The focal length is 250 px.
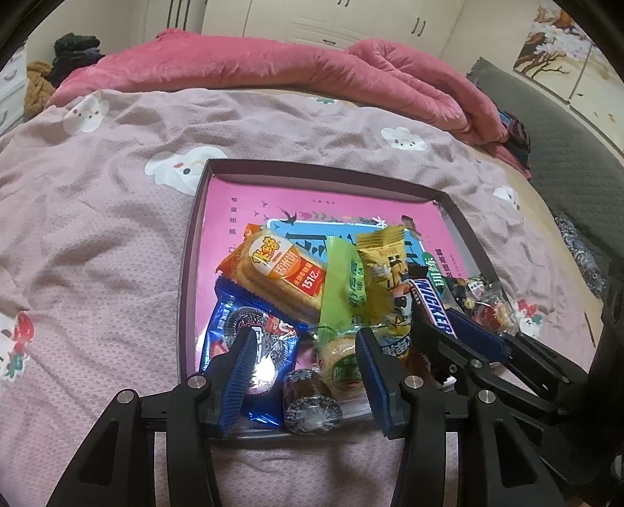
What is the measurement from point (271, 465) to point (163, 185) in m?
0.231

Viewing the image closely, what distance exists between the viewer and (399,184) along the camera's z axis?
0.949 ft

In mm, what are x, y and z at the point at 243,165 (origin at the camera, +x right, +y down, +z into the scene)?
(-66, -87, 232)

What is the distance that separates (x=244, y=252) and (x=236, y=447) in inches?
4.93

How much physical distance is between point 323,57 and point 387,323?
65.1 cm

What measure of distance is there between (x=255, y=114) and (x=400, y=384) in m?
0.383

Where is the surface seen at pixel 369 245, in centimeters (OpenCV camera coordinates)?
(3.4, -0.5, 14.6)

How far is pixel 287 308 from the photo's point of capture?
0.533 ft

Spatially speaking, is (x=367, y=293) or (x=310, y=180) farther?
(x=310, y=180)

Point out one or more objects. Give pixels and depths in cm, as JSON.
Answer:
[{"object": "bed", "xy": [109, 233], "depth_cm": 15.6}, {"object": "Oreo pack", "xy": [280, 348], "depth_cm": 13.5}, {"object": "tray", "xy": [189, 282], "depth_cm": 15.0}, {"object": "small dark wrapped candy", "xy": [309, 401], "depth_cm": 9.9}]

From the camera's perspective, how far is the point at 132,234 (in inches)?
6.62

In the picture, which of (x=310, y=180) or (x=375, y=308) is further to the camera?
(x=310, y=180)

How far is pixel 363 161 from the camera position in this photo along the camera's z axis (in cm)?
31.2

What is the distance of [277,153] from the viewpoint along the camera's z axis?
285 mm

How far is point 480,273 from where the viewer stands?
0.250m

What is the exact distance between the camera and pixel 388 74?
0.593m

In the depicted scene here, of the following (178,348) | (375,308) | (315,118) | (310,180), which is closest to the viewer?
(178,348)

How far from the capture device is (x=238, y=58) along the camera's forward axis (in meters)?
0.435
